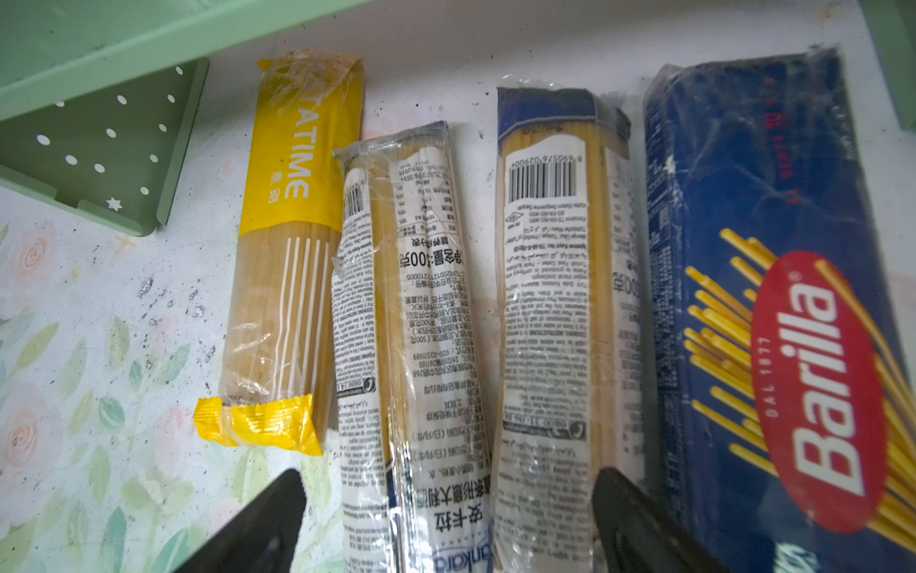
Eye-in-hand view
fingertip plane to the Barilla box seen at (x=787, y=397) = 0.8 inches
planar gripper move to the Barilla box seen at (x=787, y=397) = right: 4.5 inches / up: 0.5 inches
